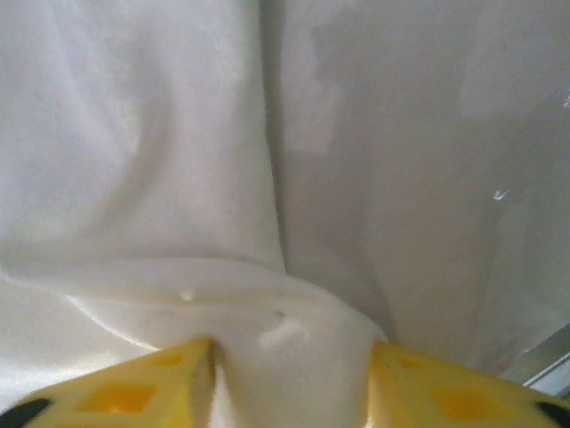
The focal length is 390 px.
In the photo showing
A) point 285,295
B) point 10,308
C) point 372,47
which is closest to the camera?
point 372,47

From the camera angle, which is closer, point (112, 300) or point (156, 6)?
point (156, 6)

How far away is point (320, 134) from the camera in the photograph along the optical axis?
7.7 centimetres

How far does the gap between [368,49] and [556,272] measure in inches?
2.22

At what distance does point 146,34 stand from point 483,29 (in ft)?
0.206

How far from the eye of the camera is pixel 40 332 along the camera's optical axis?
11.4cm

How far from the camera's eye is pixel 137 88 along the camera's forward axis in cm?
8.2

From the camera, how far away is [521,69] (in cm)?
6.5

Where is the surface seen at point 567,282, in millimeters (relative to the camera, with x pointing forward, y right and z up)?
(75, 56, -13)

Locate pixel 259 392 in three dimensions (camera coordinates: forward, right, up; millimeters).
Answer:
(95, -6, -44)

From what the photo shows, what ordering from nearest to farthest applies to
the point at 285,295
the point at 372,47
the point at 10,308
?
the point at 372,47 → the point at 285,295 → the point at 10,308

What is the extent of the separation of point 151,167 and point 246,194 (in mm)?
23

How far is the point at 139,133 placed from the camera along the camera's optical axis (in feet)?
0.278

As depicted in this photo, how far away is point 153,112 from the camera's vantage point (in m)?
0.083

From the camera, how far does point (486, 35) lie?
65 millimetres

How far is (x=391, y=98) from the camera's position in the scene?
0.235 feet

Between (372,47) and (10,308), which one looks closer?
(372,47)

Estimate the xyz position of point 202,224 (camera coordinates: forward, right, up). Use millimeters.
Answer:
(90, -19, -3)

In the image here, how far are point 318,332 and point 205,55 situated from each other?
65 millimetres

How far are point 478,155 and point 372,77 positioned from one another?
0.079 ft

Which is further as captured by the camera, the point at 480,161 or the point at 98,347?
the point at 98,347

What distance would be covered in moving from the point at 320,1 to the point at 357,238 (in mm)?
46

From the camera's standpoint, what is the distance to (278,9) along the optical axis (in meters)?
0.072
